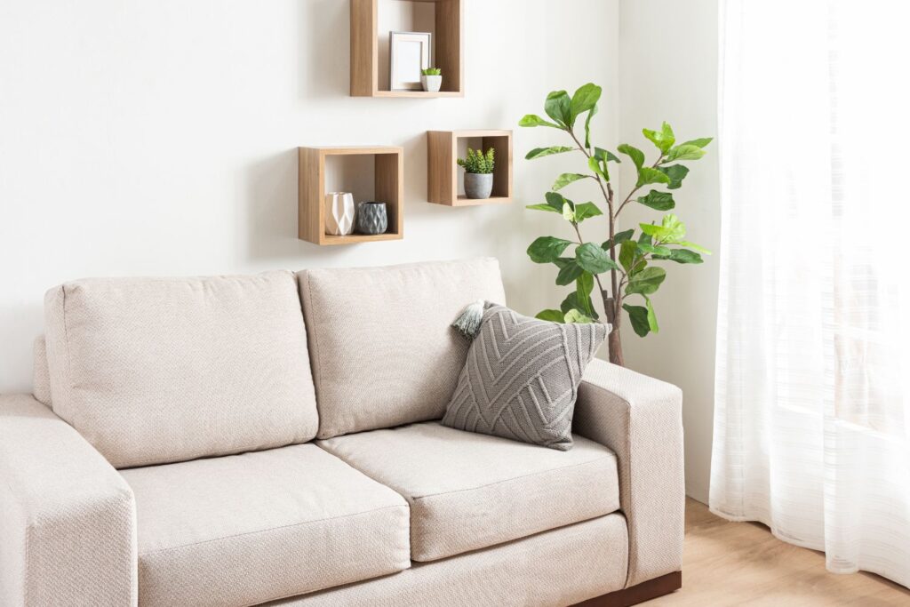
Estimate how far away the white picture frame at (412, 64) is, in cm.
323.0
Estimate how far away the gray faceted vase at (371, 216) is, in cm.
314.6
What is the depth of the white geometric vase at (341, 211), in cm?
310.2
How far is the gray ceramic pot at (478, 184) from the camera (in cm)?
335.9
